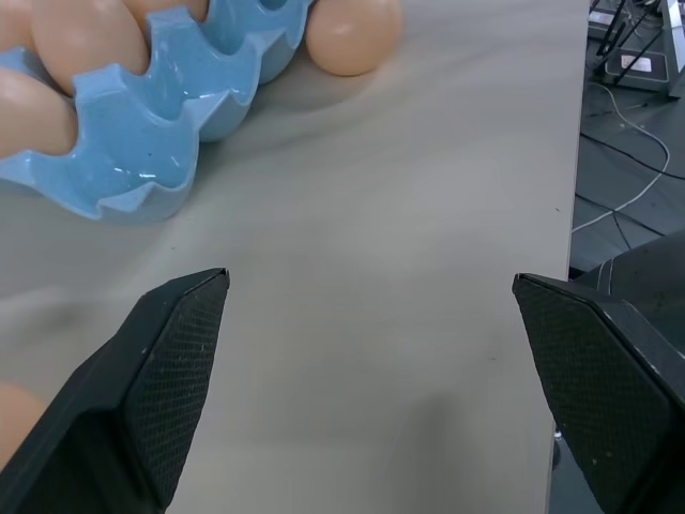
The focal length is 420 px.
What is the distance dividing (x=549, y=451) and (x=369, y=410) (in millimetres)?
44

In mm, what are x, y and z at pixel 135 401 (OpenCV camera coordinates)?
(-28, 20, 58)

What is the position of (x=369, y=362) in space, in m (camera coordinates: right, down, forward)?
(0.008, 0.029, 0.119)

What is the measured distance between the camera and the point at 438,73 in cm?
21.9

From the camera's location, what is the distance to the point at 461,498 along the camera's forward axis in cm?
9.6

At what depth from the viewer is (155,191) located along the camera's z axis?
0.461 feet

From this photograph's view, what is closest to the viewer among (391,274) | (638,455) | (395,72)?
(638,455)

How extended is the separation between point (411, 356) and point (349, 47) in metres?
0.144

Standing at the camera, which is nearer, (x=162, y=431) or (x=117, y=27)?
(x=162, y=431)

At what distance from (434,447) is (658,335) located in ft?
0.190

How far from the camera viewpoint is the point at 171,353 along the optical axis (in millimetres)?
68

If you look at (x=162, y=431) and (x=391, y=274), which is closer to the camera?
(x=162, y=431)

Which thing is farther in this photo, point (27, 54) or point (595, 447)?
point (27, 54)

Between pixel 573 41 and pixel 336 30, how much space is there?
0.456 feet

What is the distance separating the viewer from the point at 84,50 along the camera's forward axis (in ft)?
0.504

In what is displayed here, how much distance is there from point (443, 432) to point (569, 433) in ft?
0.111

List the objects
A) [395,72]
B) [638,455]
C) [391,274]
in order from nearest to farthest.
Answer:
[638,455] → [391,274] → [395,72]

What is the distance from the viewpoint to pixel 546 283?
89mm

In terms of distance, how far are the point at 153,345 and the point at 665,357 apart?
0.077m

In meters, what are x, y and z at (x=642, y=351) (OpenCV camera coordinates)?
(0.045, 0.014, 0.063)

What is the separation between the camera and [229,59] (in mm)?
174

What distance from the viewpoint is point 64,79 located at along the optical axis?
15.7 cm

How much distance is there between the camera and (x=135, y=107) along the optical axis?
14.9 centimetres
